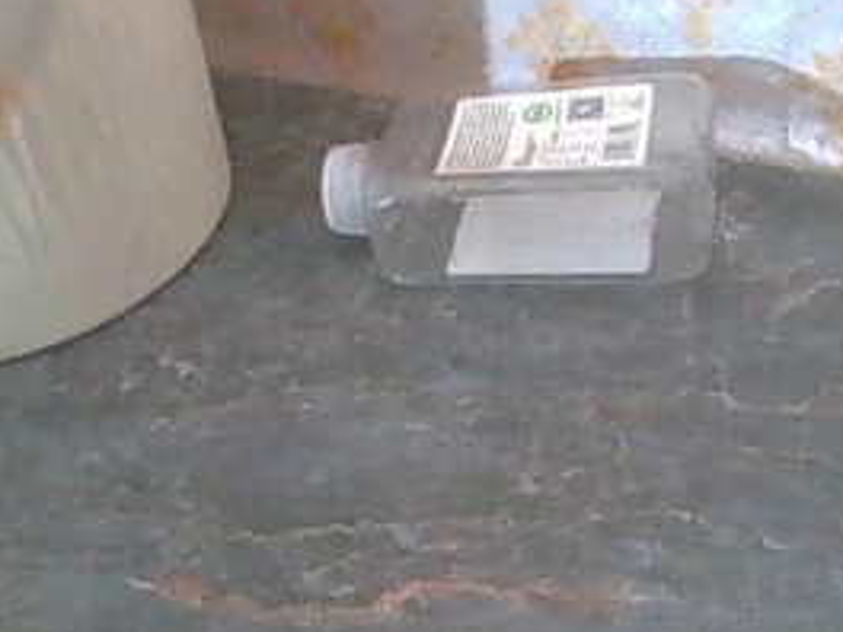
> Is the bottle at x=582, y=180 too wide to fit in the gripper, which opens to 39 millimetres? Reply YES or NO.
YES
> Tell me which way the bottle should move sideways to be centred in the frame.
left
